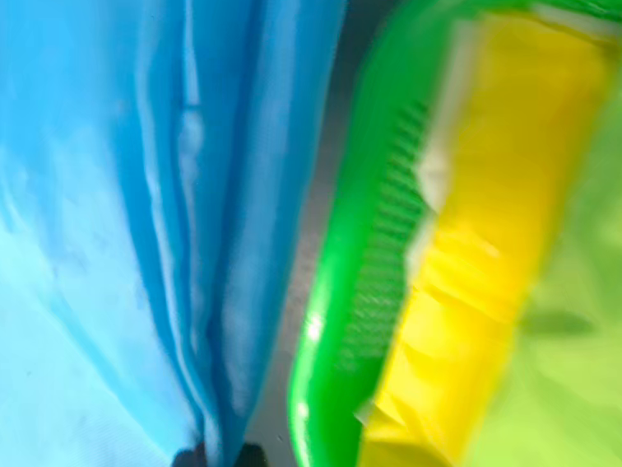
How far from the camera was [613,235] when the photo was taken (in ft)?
0.673

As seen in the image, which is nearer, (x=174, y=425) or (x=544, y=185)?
(x=174, y=425)

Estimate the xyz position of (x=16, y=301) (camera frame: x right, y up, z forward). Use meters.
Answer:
(-0.079, -0.017, 0.137)

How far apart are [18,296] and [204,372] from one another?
7.9 centimetres

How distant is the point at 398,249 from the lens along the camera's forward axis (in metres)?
0.285

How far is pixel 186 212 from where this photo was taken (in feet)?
0.268

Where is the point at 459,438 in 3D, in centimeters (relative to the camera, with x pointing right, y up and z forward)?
(6.5, -8.8, 28.8)

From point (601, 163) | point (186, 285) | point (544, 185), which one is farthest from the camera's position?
point (544, 185)

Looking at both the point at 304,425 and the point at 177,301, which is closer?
the point at 177,301

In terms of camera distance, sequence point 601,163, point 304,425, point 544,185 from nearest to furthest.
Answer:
point 601,163, point 544,185, point 304,425

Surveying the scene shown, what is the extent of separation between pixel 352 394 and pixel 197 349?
0.232 metres

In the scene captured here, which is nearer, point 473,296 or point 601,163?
point 601,163

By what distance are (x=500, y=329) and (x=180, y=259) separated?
217 millimetres

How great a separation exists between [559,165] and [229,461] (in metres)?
0.207

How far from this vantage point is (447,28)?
9.24 inches

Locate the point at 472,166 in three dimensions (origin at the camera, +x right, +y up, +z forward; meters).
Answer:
(0.067, 0.028, 0.261)

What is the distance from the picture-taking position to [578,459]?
0.216 meters

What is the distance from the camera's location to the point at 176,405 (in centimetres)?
9.0

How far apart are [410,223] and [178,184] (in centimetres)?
21.3

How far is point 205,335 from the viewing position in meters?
0.085

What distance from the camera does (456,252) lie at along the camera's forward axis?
27.1 cm

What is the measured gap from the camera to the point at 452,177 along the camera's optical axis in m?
0.266
